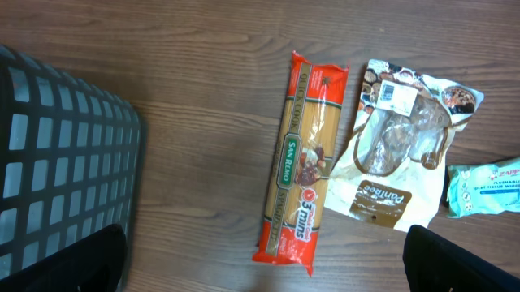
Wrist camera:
- To widen the gap between the small teal packet at [484, 185] and the red-and-orange spaghetti pack by moving only the red-and-orange spaghetti pack, should it be shoved right or left in the image?
1: right
2: left
- 2
- Using pixel coordinates with the origin at the top-left corner, does the red-and-orange spaghetti pack have a larger x value than the small teal packet at [484, 185]?
1: no
2: yes
- 1
